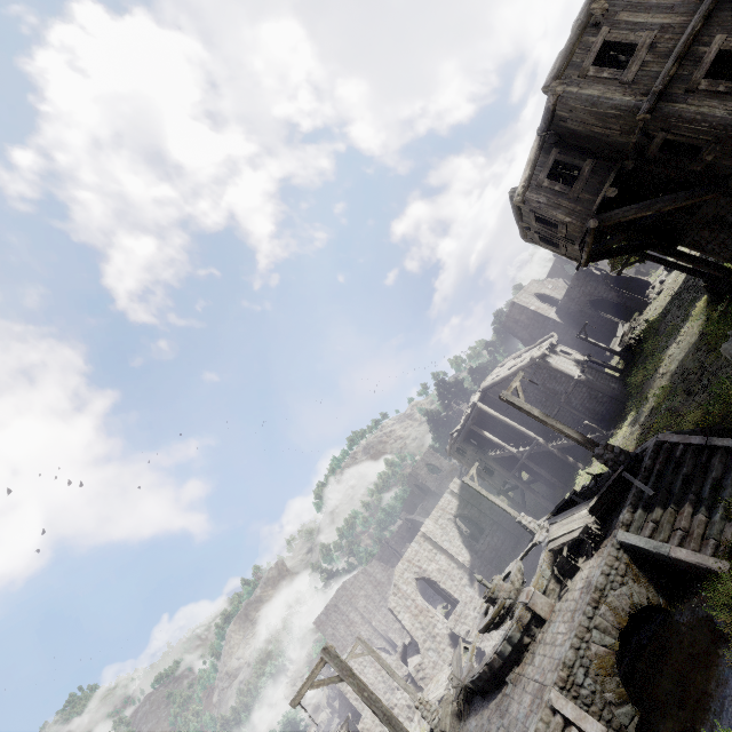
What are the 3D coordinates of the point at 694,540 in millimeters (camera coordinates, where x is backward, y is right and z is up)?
(-9023, 8107, -4300)

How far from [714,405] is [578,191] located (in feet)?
30.8

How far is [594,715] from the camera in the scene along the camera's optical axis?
814 centimetres

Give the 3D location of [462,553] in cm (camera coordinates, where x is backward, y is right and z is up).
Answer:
(-3325, 878, -1699)

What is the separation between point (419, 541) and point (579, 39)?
35212 millimetres

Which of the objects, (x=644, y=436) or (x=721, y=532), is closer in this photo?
(x=721, y=532)

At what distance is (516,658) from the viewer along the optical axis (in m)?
11.5

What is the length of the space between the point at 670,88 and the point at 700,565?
11874 millimetres

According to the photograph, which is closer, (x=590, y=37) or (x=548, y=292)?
(x=590, y=37)

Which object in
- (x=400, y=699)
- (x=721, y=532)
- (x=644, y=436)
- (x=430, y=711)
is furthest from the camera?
(x=400, y=699)

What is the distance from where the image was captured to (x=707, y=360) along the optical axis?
53.8 ft

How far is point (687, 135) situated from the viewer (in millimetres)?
9836

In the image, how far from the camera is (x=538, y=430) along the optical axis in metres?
30.5

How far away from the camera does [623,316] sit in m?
38.7

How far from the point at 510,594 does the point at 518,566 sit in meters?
1.16

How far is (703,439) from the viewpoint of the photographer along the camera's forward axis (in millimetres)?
10656

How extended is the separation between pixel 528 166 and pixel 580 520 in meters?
12.5

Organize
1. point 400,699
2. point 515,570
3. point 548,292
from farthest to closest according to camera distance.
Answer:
point 548,292 > point 400,699 > point 515,570

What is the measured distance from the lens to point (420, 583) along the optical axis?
49531 mm

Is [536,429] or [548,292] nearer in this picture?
[536,429]

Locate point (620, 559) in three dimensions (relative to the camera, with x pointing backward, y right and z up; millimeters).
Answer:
(-9805, 6817, -5193)

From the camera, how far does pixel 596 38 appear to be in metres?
10.4

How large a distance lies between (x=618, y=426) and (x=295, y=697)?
24.1 metres
